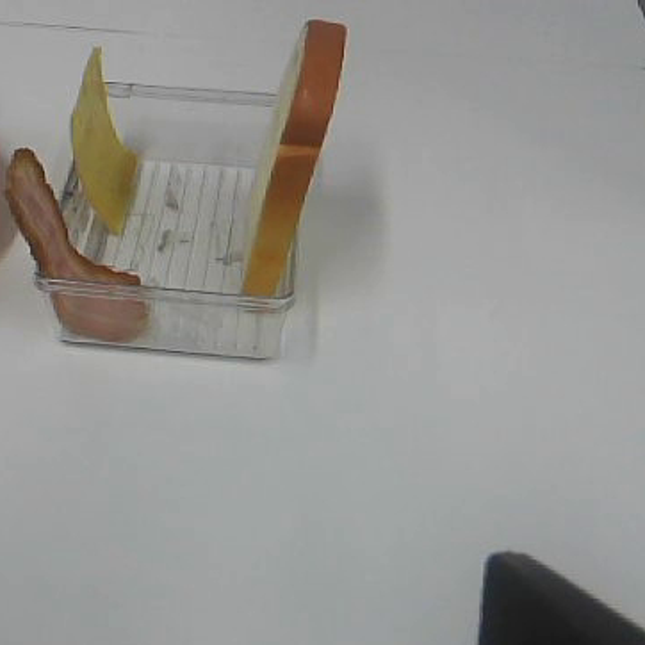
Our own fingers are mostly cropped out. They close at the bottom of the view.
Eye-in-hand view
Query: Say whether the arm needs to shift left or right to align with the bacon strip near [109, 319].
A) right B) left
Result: B) left
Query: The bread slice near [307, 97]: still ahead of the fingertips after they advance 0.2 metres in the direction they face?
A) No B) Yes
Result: B) Yes
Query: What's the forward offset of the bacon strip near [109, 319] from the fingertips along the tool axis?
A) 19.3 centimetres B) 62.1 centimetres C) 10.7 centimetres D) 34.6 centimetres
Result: D) 34.6 centimetres
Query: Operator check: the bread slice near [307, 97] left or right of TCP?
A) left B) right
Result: B) right
